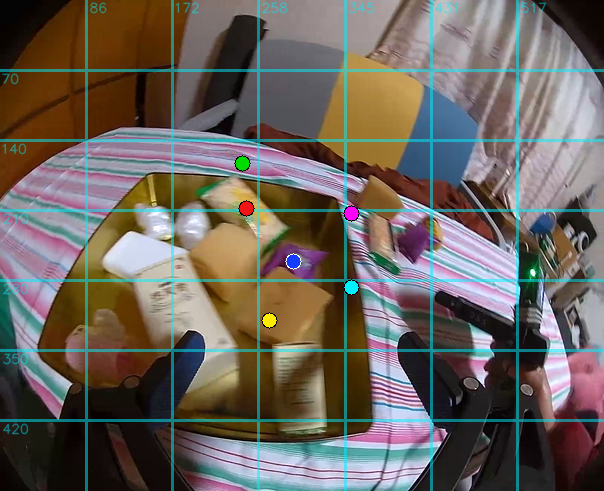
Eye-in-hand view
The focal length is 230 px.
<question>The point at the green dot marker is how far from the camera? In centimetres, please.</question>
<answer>about 40cm</answer>
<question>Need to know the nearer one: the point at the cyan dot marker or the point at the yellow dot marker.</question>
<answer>the point at the yellow dot marker</answer>
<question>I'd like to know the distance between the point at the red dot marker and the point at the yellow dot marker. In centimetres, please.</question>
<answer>about 14cm</answer>
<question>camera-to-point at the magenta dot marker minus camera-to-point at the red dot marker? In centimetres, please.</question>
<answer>about 12cm</answer>
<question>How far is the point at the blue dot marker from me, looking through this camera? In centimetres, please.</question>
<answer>about 24cm</answer>
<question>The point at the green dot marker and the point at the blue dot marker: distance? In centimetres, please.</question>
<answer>about 27cm</answer>
